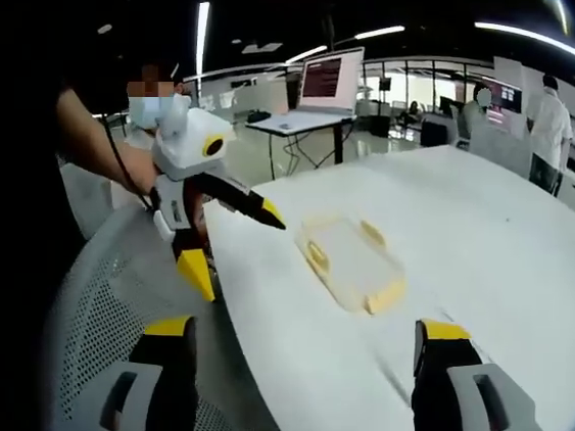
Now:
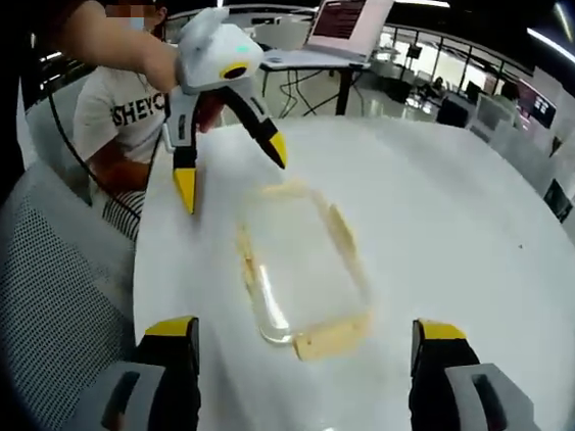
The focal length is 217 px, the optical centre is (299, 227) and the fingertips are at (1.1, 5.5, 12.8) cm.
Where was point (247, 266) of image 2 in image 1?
[319, 266]
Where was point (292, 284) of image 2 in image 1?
[351, 272]
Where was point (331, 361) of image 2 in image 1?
[388, 312]
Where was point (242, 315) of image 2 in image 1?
[324, 300]
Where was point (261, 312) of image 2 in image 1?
[336, 292]
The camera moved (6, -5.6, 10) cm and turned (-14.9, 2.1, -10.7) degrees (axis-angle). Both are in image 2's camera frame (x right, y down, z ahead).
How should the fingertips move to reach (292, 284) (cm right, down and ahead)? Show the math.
In image 1: (351, 272)
Lens distortion: small
Without the rotation = (351, 272) rotated by (14.9, -2.1, 10.7) degrees = (338, 223)
Disparity in y = 223 - 284 = -61 px
Pixels from centre = 223 - 227 = -4 px
Depth = (focal length * move down - pixels from centre * move ahead) / disparity = (217 * (-5.6) - (-4) * 10) / (-61) = (-1215.2 - (-40)) / (-61) = -1175.2 / (-61) = 19.3 cm
Right of the camera = (x - centre x) * depth / focal length = (292 - 299) * 19.3 / 217 = -0.6 cm
Down from the camera = (y - centre y) * depth / focal length = (284 - 227) * 19.3 / 217 = 5.1 cm
From the fingertips = (right, down, depth) - fingertips = (-0.6, 5.1, 19.3) - (1.1, 5.5, 12.8) = (-1.7, -0.4, 6.5) cm
Between the fingers? no
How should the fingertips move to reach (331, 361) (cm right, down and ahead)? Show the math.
In image 1: (388, 312)
Lens distortion: large, but it mostly cancels out here
Without the rotation = (388, 312) rotated by (14.9, -2.1, 10.7) degrees = (362, 264)
Disparity in y = 264 - 361 = -97 px
Pixels from centre = 264 - 227 = 37 px
Depth = (focal length * move down - pixels from centre * move ahead) / disparity = (217 * (-5.6) - 37 * 10) / (-97) = (-1215.2 - 370) / (-97) = -1585.2 / (-97) = 16.3 cm
Right of the camera: about 2.8 cm
Down from the camera: about 11.7 cm
From the fingertips = (right, down, depth) - fingertips = (2.8, 11.7, 16.3) - (1.1, 5.5, 12.8) = (1.7, 6.2, 3.5) cm
Between the fingers? no
